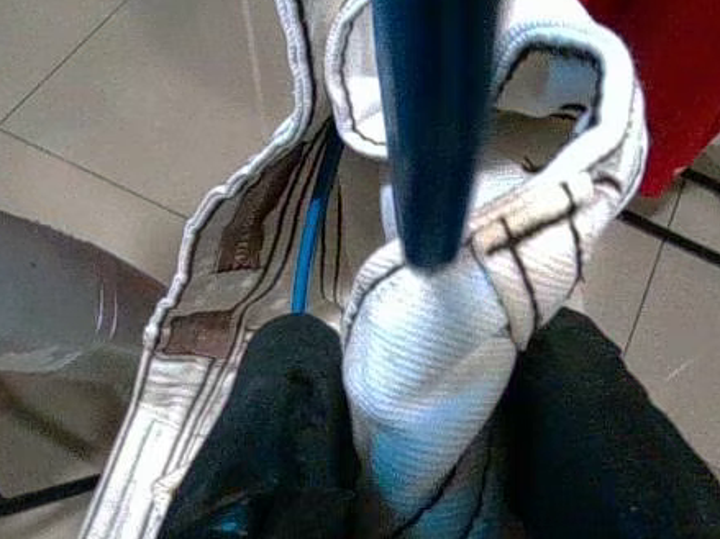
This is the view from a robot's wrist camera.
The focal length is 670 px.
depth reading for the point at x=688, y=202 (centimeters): 106.4
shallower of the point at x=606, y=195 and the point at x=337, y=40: point at x=606, y=195
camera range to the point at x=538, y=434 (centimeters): 6.7
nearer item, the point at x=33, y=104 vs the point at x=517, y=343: point at x=517, y=343
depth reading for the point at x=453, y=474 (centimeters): 6.8
